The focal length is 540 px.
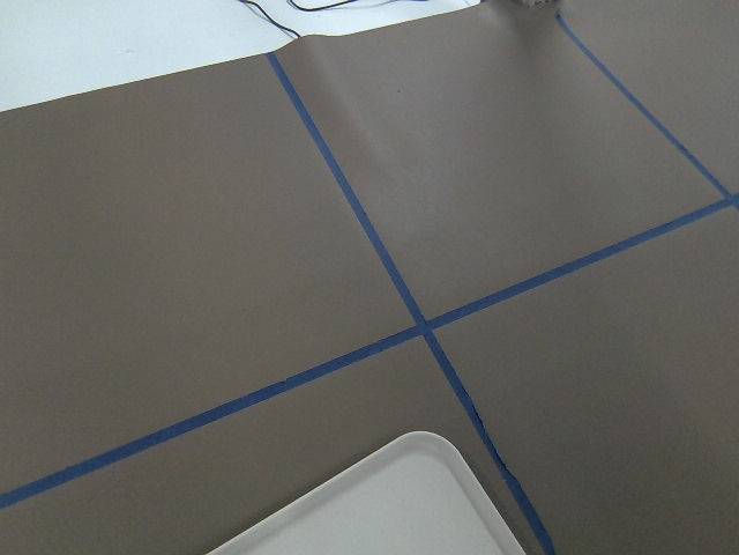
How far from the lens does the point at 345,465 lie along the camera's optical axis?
418mm

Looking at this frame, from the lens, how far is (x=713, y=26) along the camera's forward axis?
30.30 inches

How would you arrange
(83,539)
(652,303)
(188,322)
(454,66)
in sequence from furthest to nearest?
1. (454,66)
2. (652,303)
3. (188,322)
4. (83,539)

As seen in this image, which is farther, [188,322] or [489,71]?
[489,71]

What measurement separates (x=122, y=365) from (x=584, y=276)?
43.0cm

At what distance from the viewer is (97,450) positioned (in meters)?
0.406

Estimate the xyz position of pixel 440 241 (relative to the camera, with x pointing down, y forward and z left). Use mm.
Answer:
(-39, 534, -70)

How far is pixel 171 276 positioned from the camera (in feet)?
1.595

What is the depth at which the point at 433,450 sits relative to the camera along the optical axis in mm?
424

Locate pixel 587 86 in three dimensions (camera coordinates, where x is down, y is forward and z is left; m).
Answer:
(-0.244, 0.675, -0.273)

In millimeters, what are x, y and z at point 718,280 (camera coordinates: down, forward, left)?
(0, 543, -353)

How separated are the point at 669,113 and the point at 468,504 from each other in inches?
21.37

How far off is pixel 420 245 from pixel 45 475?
0.366 metres

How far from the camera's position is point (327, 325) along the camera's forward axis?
1.565ft

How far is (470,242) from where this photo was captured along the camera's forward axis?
1.764ft

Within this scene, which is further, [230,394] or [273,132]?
[273,132]

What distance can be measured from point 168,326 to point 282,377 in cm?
10.9

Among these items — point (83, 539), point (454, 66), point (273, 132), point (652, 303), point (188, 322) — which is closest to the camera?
point (83, 539)

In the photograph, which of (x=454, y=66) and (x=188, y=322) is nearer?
(x=188, y=322)

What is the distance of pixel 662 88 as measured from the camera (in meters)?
0.687

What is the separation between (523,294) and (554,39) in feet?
1.325

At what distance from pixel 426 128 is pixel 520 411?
1.080 ft

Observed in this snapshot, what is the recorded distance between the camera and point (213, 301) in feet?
1.569
